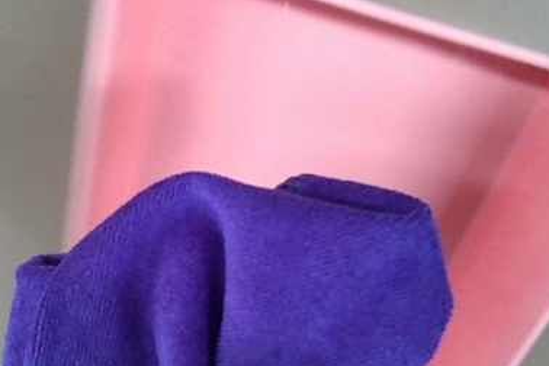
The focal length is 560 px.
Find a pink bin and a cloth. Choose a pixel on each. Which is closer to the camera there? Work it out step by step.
Pink bin: at (234, 68), depth ≈ 32.1 cm
Cloth: at (227, 304), depth ≈ 15.0 cm
Compare the depths: 15.0 < 32.1
Answer: cloth
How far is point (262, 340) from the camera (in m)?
0.15
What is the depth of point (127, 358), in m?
0.16
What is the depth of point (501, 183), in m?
0.34
